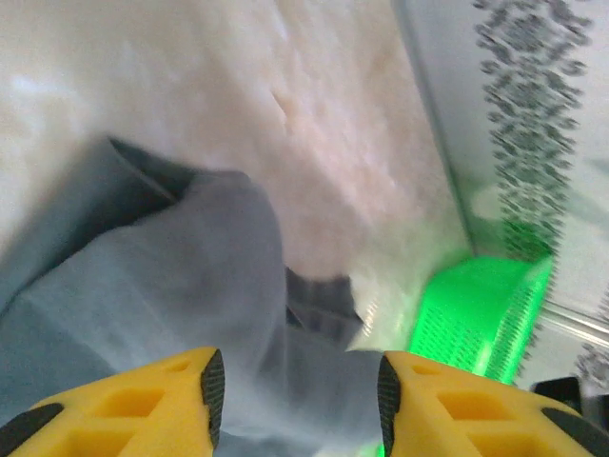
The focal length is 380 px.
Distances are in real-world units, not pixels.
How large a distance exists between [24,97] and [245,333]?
5.43 inches

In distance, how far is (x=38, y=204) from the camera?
13.8 centimetres

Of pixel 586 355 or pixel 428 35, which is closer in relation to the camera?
pixel 428 35

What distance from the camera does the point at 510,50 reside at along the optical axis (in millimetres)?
275

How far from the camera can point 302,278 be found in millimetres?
272

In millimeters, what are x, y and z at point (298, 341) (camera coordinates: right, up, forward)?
(0, -73, 249)

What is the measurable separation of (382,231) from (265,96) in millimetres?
182

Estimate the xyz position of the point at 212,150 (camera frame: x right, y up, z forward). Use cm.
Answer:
(-4.2, 4.0, 18.5)

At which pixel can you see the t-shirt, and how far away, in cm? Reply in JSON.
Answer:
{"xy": [190, 276], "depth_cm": 16.9}

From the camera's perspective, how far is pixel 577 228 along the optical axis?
1.399 ft

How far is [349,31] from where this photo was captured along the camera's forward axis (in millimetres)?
230

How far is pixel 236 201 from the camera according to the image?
18.8cm

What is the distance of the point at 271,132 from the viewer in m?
0.209

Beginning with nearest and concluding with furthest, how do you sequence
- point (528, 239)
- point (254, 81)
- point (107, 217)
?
point (107, 217), point (254, 81), point (528, 239)

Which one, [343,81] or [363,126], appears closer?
[343,81]

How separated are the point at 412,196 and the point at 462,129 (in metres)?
0.089

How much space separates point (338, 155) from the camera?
10.19 inches

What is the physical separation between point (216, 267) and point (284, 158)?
8.1cm
